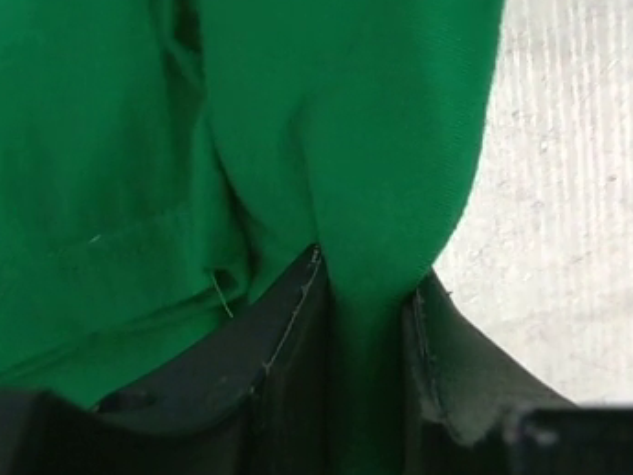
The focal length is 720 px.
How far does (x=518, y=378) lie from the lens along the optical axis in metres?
0.082

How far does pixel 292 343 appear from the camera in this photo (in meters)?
0.096

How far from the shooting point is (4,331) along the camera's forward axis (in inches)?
6.67

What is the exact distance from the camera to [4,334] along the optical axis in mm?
170

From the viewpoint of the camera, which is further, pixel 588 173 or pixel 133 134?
pixel 588 173

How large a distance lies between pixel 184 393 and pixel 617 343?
0.185 m

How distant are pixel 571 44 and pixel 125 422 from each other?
6.79 inches

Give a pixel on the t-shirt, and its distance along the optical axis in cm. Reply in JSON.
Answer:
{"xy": [10, 13], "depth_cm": 15.5}

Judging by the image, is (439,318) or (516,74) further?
(516,74)

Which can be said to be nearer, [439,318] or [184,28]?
[439,318]

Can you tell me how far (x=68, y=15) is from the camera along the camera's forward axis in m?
0.157

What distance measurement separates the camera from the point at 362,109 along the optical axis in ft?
0.407

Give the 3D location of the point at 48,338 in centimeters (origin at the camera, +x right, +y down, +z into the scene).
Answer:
(-6.0, 2.2, 17.1)

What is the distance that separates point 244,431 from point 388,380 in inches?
2.39

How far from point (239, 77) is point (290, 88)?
15mm

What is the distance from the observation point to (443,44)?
0.393 feet

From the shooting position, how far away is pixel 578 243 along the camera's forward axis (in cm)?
21.3

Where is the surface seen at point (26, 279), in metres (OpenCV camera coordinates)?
(-0.064, 0.009, 0.168)
